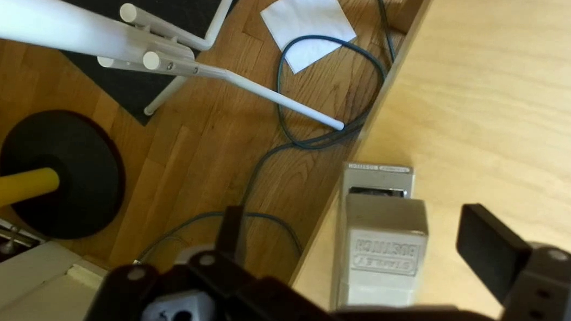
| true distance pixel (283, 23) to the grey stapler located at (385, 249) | 0.854m |
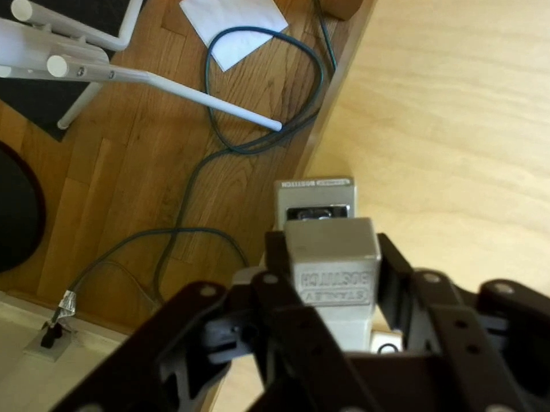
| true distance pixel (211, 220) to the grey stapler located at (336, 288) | 0.846m |
